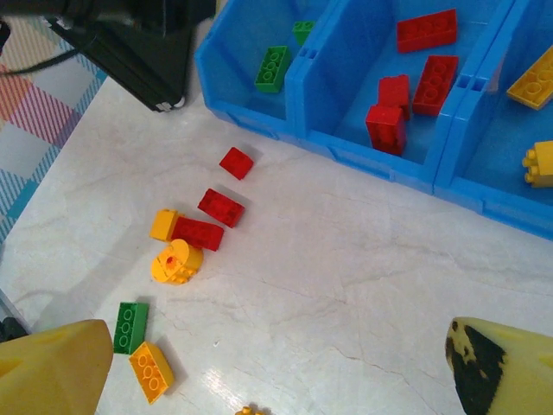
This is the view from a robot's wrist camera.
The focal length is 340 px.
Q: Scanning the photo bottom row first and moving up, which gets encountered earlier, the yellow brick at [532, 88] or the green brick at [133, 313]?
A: the green brick
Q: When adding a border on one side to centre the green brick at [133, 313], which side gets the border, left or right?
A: left
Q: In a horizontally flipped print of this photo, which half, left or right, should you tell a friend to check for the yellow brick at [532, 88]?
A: left
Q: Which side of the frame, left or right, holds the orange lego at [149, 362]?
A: left
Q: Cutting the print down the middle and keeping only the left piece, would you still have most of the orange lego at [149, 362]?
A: yes
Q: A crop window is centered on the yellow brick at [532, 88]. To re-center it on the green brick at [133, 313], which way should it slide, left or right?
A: left
